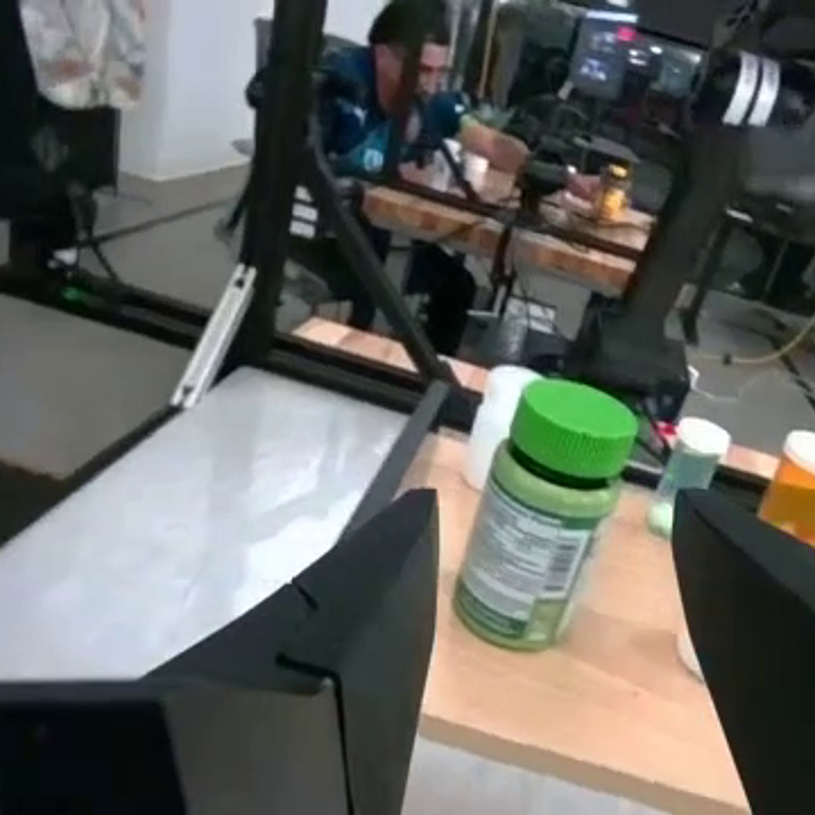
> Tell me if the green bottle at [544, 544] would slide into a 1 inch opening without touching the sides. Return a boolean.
false
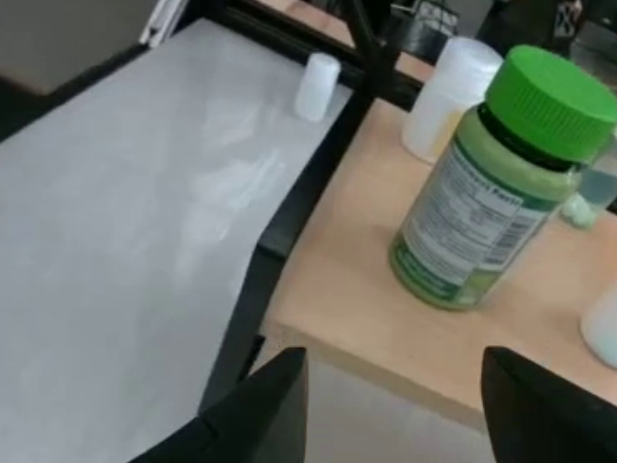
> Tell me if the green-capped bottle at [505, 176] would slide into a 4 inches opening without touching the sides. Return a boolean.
true
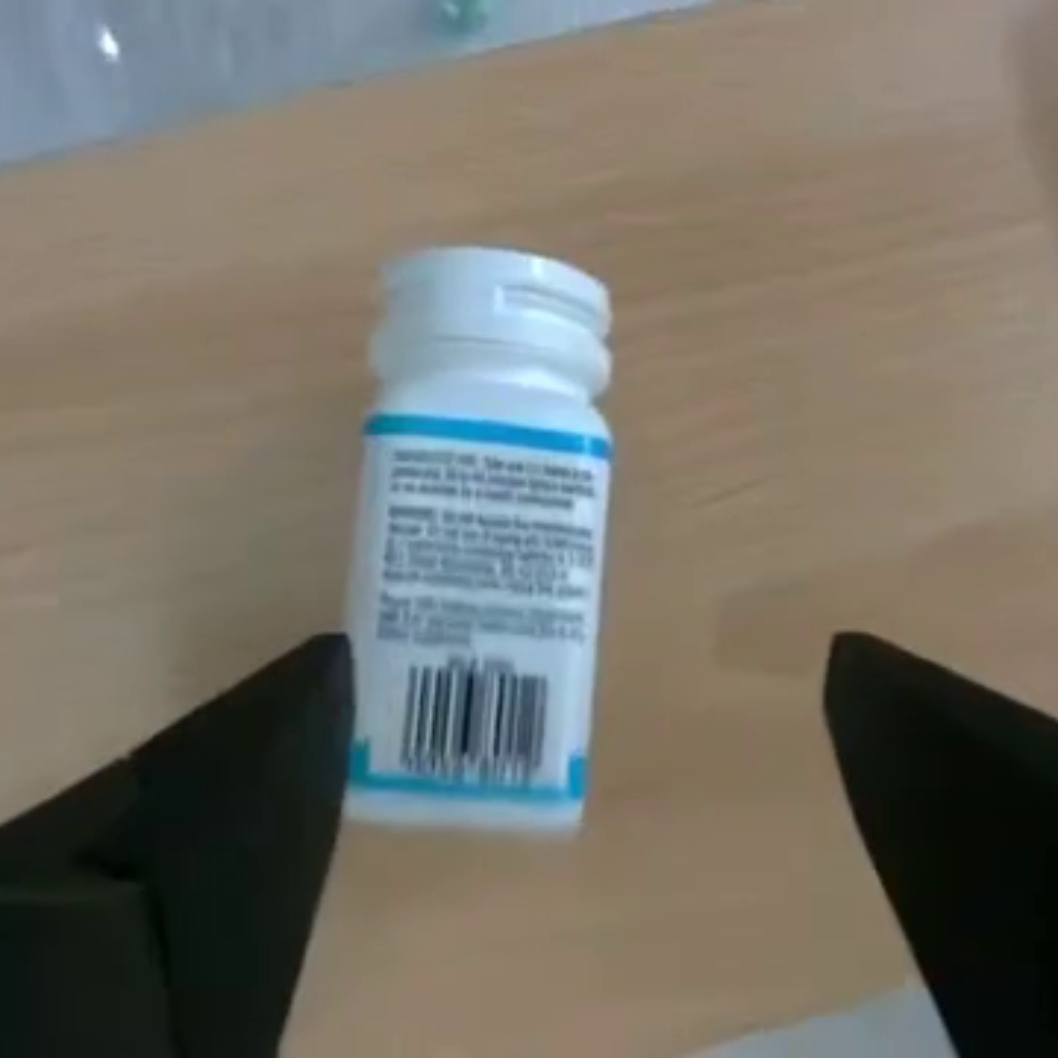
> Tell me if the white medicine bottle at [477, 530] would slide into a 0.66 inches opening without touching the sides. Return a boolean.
false
